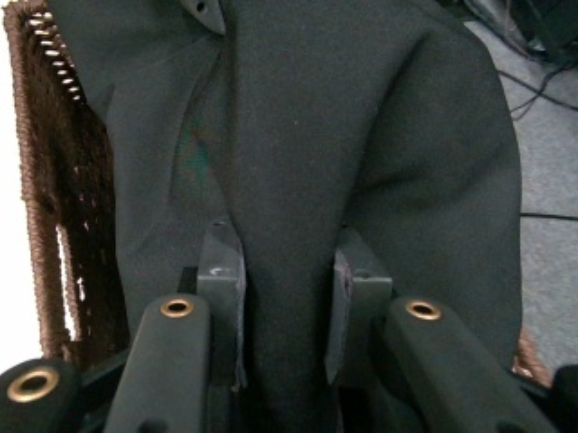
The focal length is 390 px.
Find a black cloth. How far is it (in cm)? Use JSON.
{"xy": [311, 121], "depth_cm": 7.8}
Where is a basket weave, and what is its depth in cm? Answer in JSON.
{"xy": [67, 157], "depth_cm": 30.6}
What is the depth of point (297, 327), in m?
0.079
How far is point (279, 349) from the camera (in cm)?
8.0
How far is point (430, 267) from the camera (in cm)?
9.7
